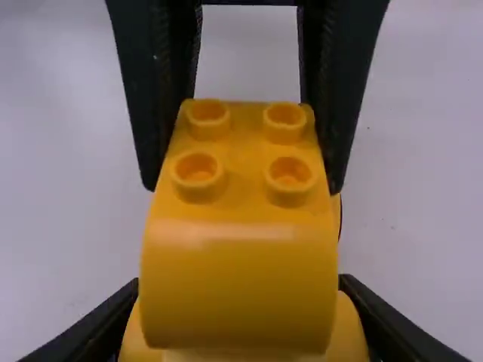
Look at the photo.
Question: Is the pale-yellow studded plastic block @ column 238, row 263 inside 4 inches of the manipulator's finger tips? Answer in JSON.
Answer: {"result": true}

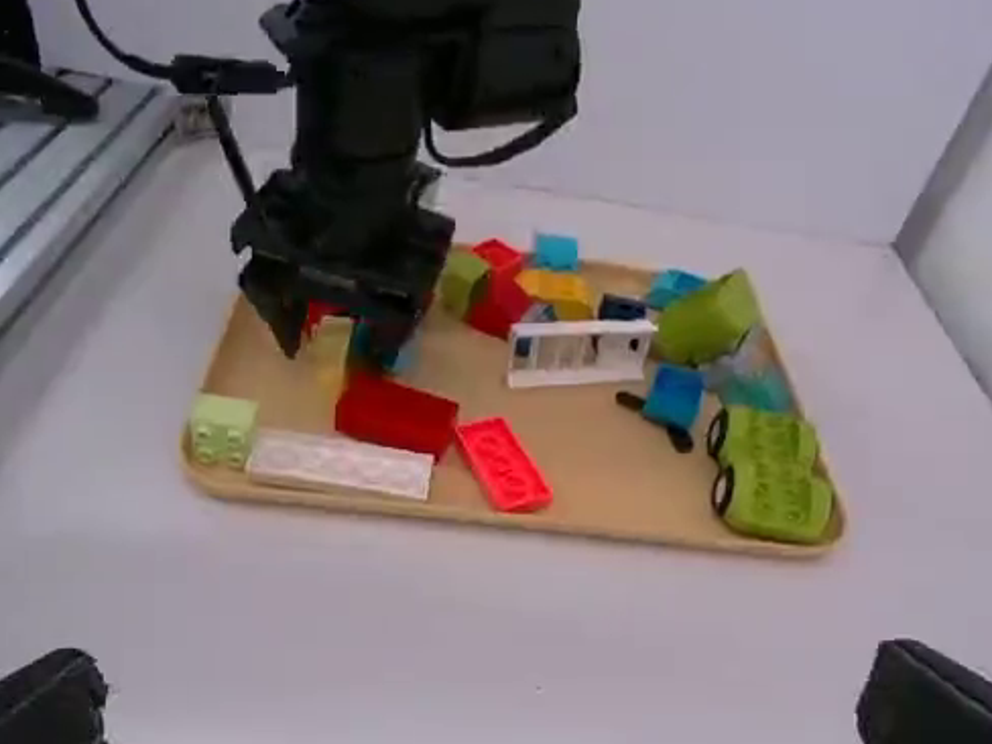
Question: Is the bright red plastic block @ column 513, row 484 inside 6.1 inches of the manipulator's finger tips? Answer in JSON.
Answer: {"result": false}

